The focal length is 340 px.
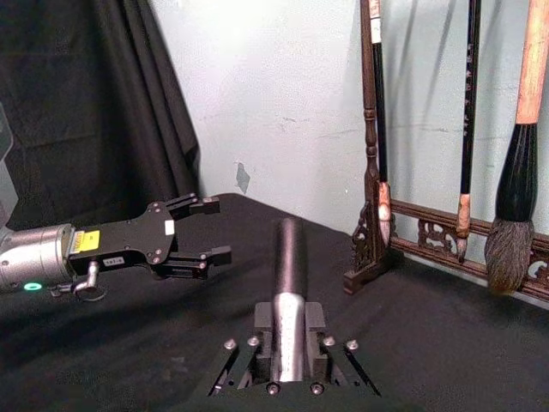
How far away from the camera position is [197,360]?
1.127ft

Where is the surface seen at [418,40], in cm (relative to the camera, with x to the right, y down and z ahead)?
(15.3, -17.4, 35.2)

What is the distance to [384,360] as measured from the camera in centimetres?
30.7

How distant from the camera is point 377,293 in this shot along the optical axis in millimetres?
397

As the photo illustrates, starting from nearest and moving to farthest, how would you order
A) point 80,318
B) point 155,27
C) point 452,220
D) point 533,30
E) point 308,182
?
point 533,30
point 452,220
point 80,318
point 308,182
point 155,27

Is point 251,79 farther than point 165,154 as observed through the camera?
No

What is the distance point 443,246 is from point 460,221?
0.166 ft

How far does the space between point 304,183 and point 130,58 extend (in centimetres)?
58.9

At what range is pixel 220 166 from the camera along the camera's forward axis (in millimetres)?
889

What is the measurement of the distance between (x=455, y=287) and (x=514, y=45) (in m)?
0.250

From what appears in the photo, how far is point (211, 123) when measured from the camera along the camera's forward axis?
0.844 m

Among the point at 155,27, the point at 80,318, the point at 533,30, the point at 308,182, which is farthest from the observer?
the point at 155,27

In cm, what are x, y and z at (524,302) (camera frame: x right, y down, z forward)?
(25.8, 9.9, 34.3)

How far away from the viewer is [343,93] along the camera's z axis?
467mm

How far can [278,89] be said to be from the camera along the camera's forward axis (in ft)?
1.917

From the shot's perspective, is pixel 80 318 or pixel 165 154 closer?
pixel 80 318

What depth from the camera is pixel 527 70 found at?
8.72 inches

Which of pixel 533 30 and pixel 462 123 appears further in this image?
pixel 462 123

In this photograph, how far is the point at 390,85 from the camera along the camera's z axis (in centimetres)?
39.4

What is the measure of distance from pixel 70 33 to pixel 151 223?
2.374 feet

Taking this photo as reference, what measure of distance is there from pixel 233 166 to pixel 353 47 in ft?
1.484

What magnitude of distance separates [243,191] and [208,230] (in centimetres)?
19.7

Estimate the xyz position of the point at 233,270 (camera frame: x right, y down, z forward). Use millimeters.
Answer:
(-57, 95, 497)
